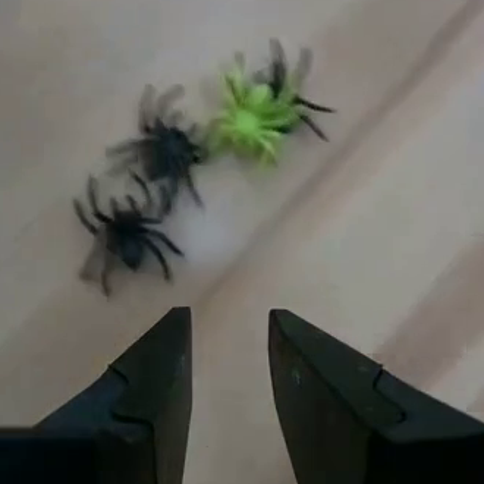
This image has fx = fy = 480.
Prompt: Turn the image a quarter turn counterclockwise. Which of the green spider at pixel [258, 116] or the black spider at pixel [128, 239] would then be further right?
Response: the black spider

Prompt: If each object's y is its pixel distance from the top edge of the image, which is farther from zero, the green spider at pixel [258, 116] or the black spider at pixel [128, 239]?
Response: the black spider

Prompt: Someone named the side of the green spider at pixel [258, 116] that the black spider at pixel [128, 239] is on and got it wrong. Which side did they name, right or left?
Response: right

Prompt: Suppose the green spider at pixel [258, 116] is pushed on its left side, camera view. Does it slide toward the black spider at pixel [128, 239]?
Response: no

